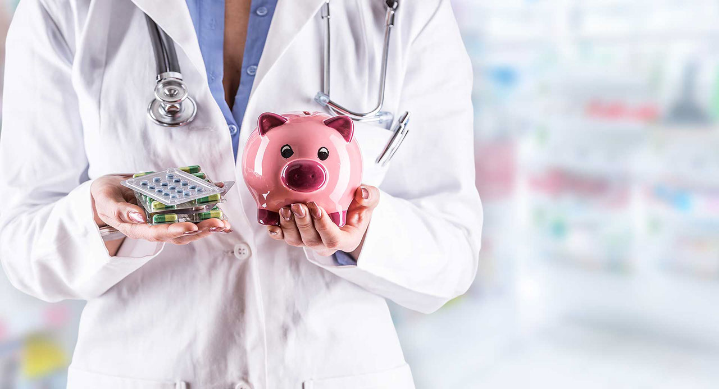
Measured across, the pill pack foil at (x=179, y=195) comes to 5.4cm.
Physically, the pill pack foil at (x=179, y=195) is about 10.2cm in length.
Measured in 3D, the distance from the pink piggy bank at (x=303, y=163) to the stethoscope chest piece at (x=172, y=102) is 19.8cm.
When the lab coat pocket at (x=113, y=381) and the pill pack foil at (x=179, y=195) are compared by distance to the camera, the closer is the pill pack foil.
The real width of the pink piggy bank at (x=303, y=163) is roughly 12.0cm.
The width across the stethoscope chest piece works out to 5.2cm.
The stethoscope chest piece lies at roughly 98.7cm from the camera.
